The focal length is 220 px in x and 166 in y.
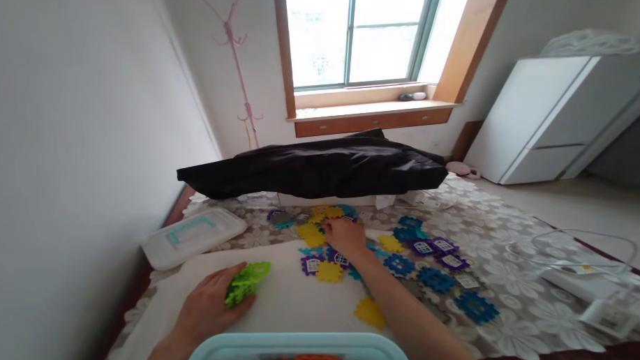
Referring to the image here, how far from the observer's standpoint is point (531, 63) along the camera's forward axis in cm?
183.1

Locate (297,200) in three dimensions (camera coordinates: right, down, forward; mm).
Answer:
(-74, 89, 692)

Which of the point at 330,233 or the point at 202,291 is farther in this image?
the point at 330,233

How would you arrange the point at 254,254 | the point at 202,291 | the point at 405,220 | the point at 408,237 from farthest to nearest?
the point at 405,220 → the point at 408,237 → the point at 254,254 → the point at 202,291

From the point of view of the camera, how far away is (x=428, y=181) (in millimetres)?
595

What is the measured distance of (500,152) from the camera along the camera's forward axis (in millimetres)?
2270

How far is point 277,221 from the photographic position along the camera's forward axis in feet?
2.025

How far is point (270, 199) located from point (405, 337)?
0.549 metres

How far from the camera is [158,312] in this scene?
354mm

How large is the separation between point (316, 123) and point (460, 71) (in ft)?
4.433

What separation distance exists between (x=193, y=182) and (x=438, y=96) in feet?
8.684

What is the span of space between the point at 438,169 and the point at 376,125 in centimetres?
167.5

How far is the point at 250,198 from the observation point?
0.739m

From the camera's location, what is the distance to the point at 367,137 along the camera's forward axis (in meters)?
0.717

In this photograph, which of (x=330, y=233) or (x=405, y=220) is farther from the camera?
(x=405, y=220)

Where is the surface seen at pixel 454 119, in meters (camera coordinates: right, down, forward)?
(1.376, -0.819, 2.531)

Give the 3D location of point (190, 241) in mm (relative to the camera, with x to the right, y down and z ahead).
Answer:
(-333, 210, 521)

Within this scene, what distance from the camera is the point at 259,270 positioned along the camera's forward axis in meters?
0.438

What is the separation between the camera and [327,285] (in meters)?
0.432

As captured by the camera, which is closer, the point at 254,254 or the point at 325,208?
the point at 254,254

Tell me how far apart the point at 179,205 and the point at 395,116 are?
2.039m

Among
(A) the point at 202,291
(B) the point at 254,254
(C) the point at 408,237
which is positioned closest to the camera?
(A) the point at 202,291

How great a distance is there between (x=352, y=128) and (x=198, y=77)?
133.4 centimetres
